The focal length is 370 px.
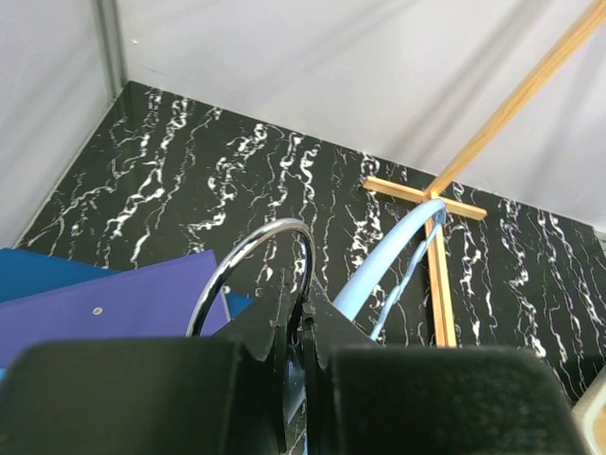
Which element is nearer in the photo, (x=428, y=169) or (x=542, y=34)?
(x=542, y=34)

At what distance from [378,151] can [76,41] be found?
567 mm

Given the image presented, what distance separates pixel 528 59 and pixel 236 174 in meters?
0.521

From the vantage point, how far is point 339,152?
0.775 metres

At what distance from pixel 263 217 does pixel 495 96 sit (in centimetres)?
46.3

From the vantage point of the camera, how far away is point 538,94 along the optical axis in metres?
0.637

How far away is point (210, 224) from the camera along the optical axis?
0.597 meters

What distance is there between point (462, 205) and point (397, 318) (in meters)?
0.310

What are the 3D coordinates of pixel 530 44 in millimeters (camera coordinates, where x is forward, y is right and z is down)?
(568, 353, -291)

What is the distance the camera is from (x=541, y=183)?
0.807m

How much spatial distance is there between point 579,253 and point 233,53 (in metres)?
0.849

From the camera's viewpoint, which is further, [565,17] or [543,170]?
[543,170]

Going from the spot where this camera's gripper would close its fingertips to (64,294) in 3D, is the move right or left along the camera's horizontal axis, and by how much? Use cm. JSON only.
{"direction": "left", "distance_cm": 21.9}

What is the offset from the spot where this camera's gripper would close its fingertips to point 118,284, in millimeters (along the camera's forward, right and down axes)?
(203, -176, 33)

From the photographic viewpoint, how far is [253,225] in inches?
24.38

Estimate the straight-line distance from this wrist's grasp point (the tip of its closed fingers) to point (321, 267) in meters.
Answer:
0.465

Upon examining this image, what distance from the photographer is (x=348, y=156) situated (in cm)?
77.6

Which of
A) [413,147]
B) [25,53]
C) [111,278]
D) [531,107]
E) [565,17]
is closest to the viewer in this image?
[111,278]

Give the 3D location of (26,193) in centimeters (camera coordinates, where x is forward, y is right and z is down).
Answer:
(52.1, -39.8, -5.3)

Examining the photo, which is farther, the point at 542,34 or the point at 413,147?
the point at 413,147

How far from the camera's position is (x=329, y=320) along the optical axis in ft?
0.315

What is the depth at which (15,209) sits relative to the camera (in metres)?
0.507

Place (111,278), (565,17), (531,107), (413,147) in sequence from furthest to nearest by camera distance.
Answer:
(413,147) > (531,107) > (565,17) > (111,278)

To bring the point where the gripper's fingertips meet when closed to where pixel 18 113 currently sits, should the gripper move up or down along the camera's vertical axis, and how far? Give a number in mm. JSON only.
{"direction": "up", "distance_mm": 171}

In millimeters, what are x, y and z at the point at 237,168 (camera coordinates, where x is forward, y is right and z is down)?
(674, -123, -114)

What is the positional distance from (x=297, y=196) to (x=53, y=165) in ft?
1.295

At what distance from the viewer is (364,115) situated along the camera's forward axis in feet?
2.351
